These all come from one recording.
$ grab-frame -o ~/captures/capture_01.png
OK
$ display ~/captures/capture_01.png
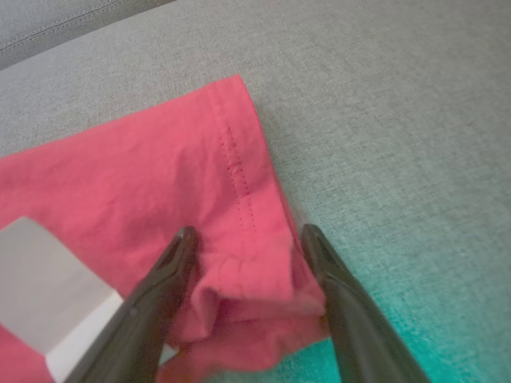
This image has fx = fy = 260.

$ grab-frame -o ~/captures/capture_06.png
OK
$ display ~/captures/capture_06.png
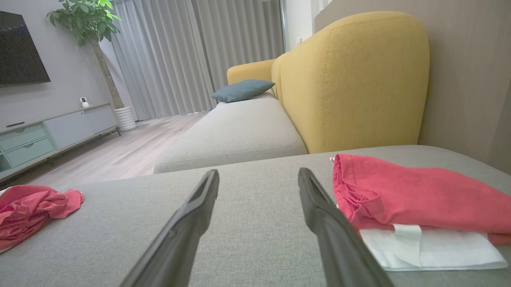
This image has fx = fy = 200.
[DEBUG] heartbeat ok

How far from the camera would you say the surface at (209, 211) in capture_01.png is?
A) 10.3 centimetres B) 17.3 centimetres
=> A)
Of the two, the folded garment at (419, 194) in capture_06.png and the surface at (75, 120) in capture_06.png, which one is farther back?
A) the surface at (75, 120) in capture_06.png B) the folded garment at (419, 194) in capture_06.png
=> A)
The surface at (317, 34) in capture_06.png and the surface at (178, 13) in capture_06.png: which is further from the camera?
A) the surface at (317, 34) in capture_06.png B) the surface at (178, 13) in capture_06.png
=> B)
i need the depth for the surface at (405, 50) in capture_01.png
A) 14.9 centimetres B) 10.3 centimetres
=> A)
